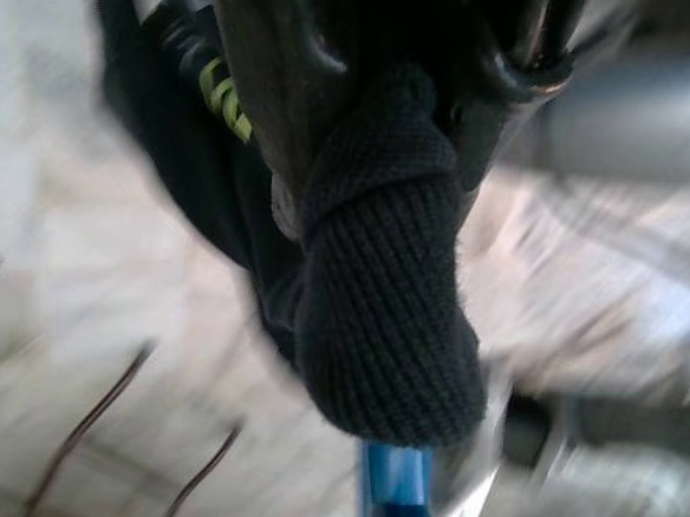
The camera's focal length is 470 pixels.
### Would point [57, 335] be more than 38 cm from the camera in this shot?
Yes

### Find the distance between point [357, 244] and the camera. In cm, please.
5.2

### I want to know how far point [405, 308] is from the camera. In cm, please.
5.1

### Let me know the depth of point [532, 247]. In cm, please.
116.9

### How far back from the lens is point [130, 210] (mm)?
839

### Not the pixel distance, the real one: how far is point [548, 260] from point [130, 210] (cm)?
98.6

